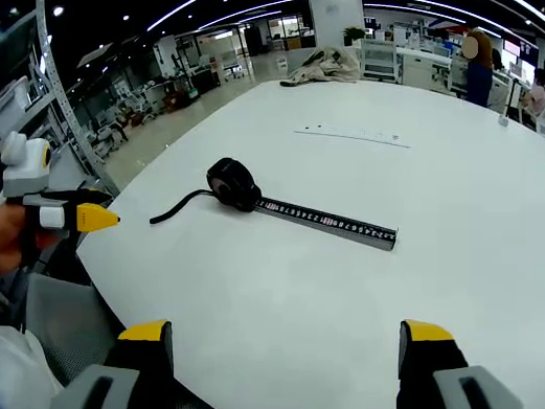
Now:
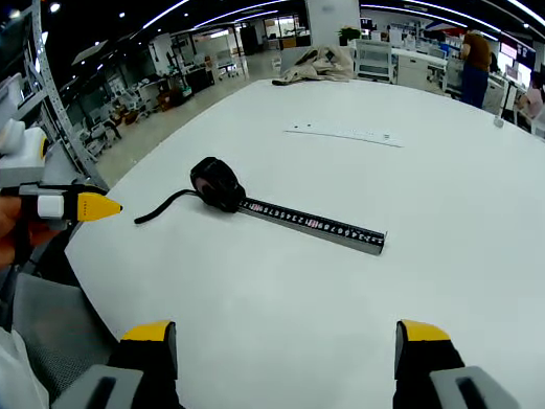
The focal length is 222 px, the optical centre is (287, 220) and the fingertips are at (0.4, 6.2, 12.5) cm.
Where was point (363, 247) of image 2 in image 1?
[376, 243]
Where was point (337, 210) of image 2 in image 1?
[350, 209]
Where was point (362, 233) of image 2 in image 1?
[375, 230]
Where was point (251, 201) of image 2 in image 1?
[267, 200]
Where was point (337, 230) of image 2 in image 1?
[351, 227]
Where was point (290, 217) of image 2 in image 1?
[305, 215]
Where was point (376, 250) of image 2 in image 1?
[388, 246]
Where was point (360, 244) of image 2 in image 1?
[373, 240]
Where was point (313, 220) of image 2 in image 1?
[328, 218]
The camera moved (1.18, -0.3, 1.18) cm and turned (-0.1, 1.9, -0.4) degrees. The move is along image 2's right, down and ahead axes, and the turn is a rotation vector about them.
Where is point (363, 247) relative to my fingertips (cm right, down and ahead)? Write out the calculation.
Same point in image 1: (376, 243)
Lens distortion: small
Corrected for the turn = (376, 243) rotated by (0.1, -1.9, 0.4) degrees = (367, 243)
Parallax in x = 367 - 363 = 4 px, too small to triangulate
Depth by eye ≈ 27.9 cm
Right of the camera ≈ 10.0 cm
Down from the camera ≈ 3.5 cm
From the fingertips = (right, down, depth) - fingertips = (10.0, 3.5, 27.9) - (0.4, 6.2, 12.5) = (9.6, -2.7, 15.4) cm
Would closing now pinch that exact spot? no
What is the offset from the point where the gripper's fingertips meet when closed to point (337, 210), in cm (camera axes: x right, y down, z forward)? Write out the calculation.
Same point in image 1: (350, 209)
Lens distortion: small
Corrected for the turn = (350, 209) rotated by (0.1, -1.9, 0.4) degrees = (342, 209)
Parallax in x = 342 - 337 = 5 px, too small to triangulate
Depth by eye ≈ 33.7 cm
Right of the camera = (x - centre x) × depth / focal length = (337 - 287) × 33.7 / 222 = 7.6 cm
Down from the camera = (y - centre y) × depth / focal length = (210 - 220) × 33.7 / 222 = -1.5 cm
From the fingertips = (right, down, depth) - fingertips = (7.6, -1.5, 33.7) - (0.4, 6.2, 12.5) = (7.2, -7.7, 21.2) cm
Would closing now pinch that exact spot? no
